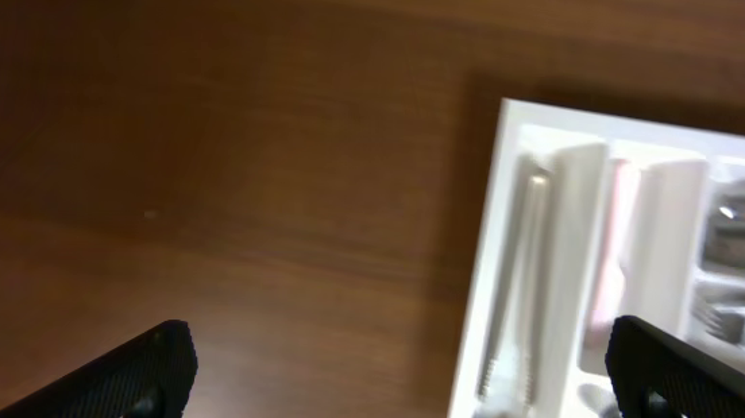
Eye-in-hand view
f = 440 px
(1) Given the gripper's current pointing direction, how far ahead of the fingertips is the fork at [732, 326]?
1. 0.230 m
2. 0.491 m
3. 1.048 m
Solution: 1
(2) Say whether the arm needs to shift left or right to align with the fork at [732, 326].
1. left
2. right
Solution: 2
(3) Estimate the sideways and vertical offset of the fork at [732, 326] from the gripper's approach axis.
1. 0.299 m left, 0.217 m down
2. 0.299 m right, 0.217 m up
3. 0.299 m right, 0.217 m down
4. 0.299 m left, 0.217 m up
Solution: 3
